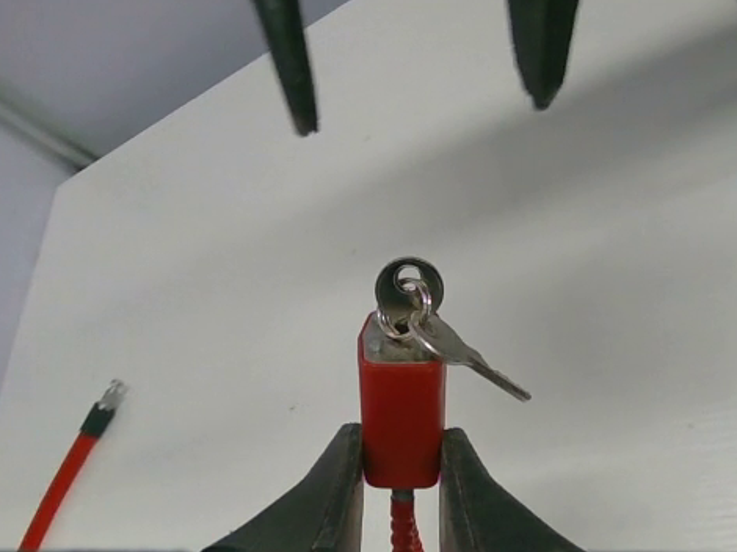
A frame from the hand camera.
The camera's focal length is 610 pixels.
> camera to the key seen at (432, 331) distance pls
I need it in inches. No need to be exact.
The key seen at (432, 331) sits about 5 in away.
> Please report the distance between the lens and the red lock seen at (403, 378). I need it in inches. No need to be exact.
Around 5 in.
